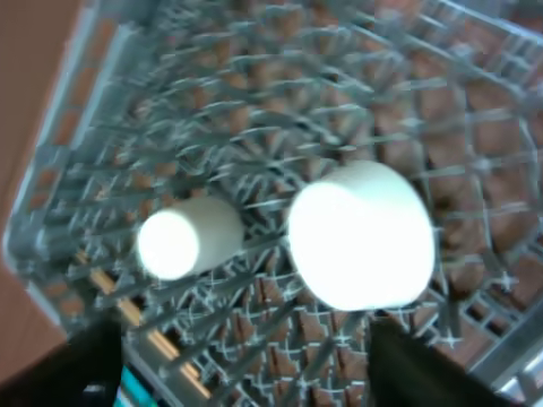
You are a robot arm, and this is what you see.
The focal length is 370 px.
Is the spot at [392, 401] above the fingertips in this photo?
No.
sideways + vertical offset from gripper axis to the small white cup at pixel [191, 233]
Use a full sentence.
The in-plane displacement from the gripper axis to the small white cup at pixel [191, 233] amounts to 4.5 cm to the left and 7.9 cm down.
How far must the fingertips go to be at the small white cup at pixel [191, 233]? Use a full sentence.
Distance from the claw tips to the small white cup at pixel [191, 233] is estimated at 21.5 cm.
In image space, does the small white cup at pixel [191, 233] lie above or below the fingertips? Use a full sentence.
In the photo, the small white cup at pixel [191, 233] is above the fingertips.
